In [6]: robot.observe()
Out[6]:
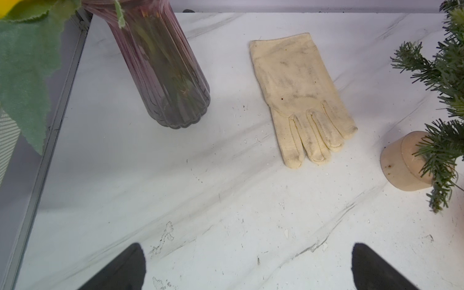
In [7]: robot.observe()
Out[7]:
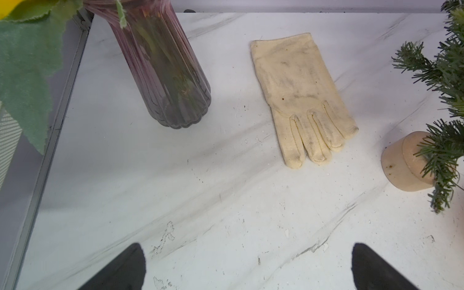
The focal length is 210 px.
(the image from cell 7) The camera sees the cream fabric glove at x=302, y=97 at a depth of 358 mm.
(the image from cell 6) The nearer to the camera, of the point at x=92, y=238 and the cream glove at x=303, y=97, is the point at x=92, y=238.
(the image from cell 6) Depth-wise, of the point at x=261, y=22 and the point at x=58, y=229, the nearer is the point at x=58, y=229.
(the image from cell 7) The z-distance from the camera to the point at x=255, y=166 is 327 mm.
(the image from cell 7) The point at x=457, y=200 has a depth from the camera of 297 mm.
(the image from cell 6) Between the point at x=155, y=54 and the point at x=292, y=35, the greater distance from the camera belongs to the point at x=292, y=35.
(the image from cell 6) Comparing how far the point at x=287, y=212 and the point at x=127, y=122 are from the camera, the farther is the point at x=127, y=122.
